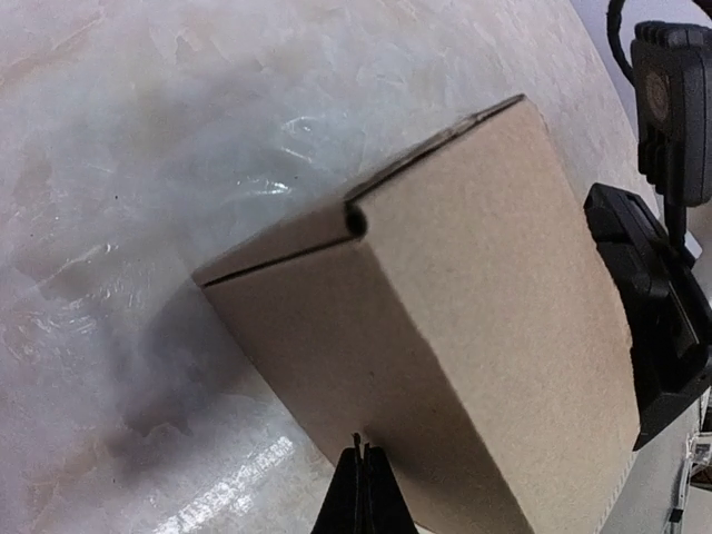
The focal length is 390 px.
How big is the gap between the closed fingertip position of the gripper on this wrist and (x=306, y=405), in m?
0.032

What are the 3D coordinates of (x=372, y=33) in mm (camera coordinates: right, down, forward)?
(8, -129, 190)

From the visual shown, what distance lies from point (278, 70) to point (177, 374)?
13.2cm

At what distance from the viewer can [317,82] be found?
0.168 m

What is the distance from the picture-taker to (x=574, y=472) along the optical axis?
7.8 cm

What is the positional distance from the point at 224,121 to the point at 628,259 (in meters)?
0.157

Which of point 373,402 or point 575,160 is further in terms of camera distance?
point 575,160

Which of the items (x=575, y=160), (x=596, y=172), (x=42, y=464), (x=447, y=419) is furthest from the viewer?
(x=596, y=172)

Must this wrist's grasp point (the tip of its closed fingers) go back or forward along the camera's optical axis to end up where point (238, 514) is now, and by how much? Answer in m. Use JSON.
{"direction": "forward", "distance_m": 0.033}

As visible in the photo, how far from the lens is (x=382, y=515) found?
2.48 inches

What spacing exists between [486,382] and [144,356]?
0.110 metres

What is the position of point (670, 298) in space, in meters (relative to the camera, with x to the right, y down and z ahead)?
(0.106, 0.011, 0.104)

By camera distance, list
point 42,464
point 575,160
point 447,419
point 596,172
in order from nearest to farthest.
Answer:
point 447,419 → point 42,464 → point 575,160 → point 596,172

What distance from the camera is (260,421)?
138 mm

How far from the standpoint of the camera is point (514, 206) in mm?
70

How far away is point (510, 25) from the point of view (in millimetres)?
279

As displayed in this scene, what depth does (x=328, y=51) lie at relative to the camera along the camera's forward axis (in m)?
0.173

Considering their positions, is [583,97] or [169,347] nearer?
[169,347]

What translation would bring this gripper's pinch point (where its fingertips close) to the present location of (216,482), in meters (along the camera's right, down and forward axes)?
(-0.053, 0.029, 0.030)

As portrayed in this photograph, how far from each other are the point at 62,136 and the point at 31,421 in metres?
0.100

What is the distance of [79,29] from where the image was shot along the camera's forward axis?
11.0 cm

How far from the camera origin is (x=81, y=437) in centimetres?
10.2

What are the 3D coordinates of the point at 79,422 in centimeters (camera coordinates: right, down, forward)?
(-9.4, 5.2, 10.3)

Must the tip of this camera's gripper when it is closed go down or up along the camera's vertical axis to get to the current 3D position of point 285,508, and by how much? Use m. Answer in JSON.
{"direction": "down", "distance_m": 0.047}

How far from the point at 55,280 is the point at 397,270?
11.7 cm

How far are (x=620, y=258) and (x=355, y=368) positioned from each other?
3.88 inches

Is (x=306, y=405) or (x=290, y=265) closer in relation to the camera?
(x=290, y=265)
